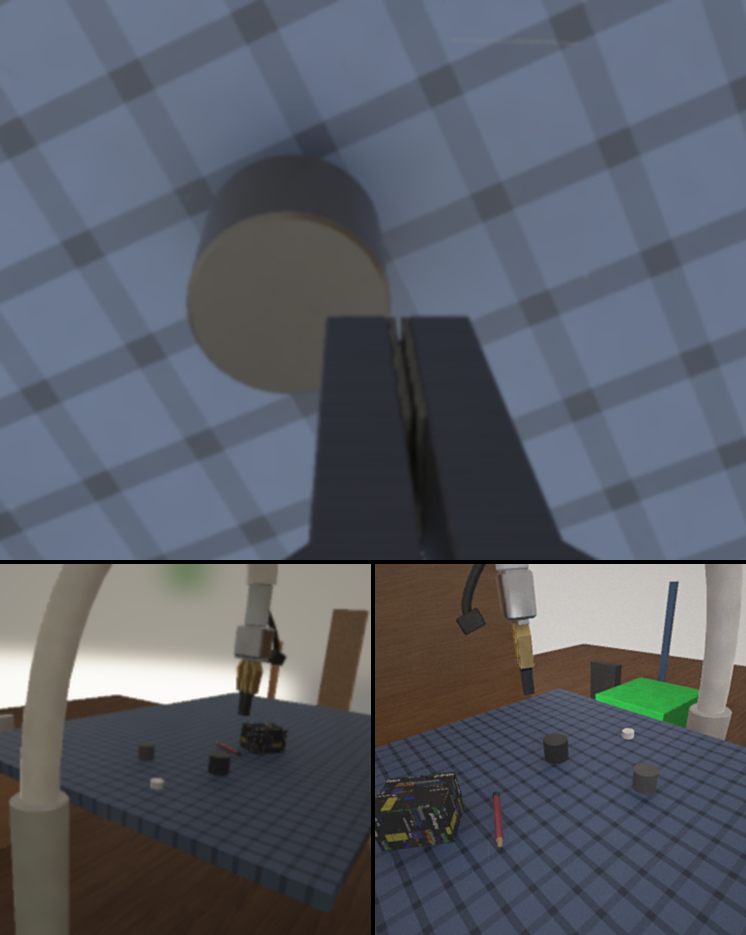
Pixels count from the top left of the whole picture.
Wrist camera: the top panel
real distance pixel (733, 219) to the cylinder near (284, 271):
5 in.
the cylinder near (284, 271) depth estimate:
9 in.
depth at pixel (465, 171):
10 in.
